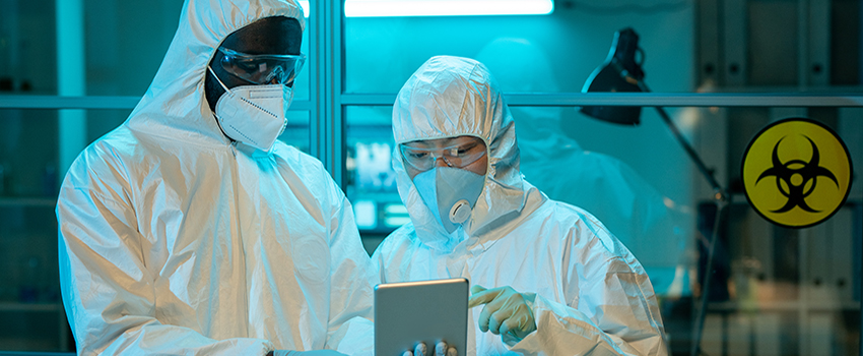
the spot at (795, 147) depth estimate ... 5.2 ft
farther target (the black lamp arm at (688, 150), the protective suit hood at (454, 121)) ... the black lamp arm
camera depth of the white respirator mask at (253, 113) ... 3.8 ft
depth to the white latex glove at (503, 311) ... 3.3 ft
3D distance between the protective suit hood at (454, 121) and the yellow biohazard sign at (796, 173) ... 2.8 ft
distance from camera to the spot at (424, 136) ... 3.9 ft
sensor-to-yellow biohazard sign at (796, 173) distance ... 5.2 ft
